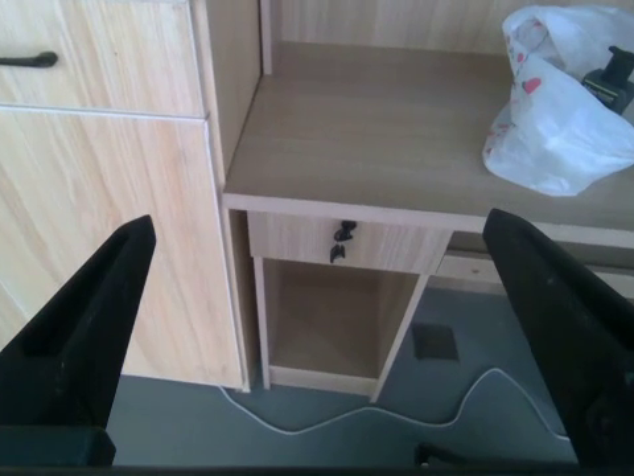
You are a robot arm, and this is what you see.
Of the spot at pixel column 251, row 454 and the spot at pixel column 233, row 132, which has the smaller depth?
the spot at pixel column 233, row 132
between the spot at pixel column 172, row 311 and the spot at pixel column 571, row 218 which is further from camera
the spot at pixel column 172, row 311
depth check: the spot at pixel column 377, row 296 beyond the spot at pixel column 57, row 50? Reply YES or NO.
YES
In this picture, how far from the camera is the spot at pixel column 155, row 113?
about 0.493 meters
